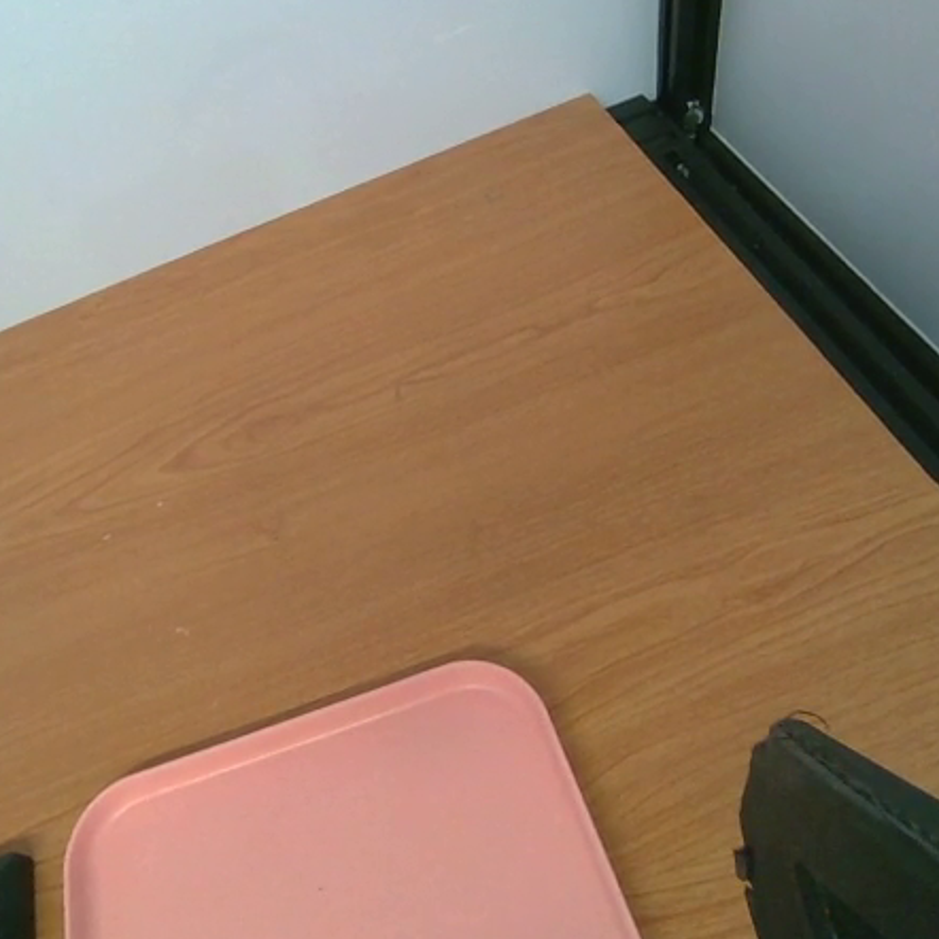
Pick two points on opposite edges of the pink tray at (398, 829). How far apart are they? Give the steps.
True size: about 22.0 cm
Edge pixels: (81, 817), (587, 817)
Apparent size = 587 - 81 = 506 px
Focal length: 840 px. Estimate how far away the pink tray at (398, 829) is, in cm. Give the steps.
Depth = focal length * true size / apparent size = 840 * 22.0 / 506 = 36.5 cm
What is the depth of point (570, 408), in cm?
44.4
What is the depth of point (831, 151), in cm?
49.8
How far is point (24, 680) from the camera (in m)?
0.44
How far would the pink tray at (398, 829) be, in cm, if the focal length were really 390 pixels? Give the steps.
Depth = focal length * true size / apparent size = 390 * 22.0 / 506 = 17.0 cm
